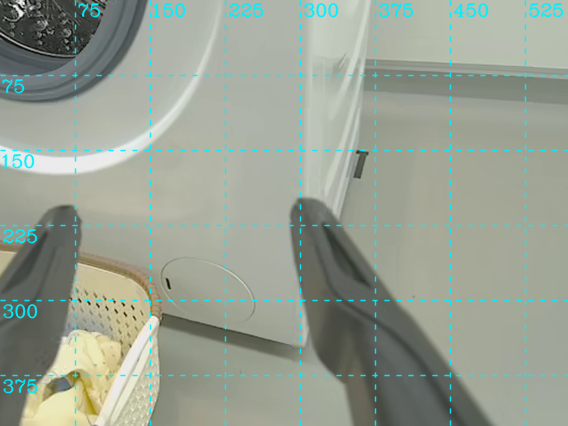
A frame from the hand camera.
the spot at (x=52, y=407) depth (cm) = 45.6
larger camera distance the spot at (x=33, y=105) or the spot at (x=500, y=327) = spot at (x=500, y=327)
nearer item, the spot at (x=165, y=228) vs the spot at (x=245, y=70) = spot at (x=245, y=70)
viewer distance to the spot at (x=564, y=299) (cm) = 72.2
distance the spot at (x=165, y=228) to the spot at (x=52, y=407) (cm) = 19.4
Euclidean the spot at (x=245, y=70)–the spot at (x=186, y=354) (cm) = 37.3
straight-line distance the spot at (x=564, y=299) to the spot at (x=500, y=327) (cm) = 9.7
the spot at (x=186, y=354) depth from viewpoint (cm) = 64.4
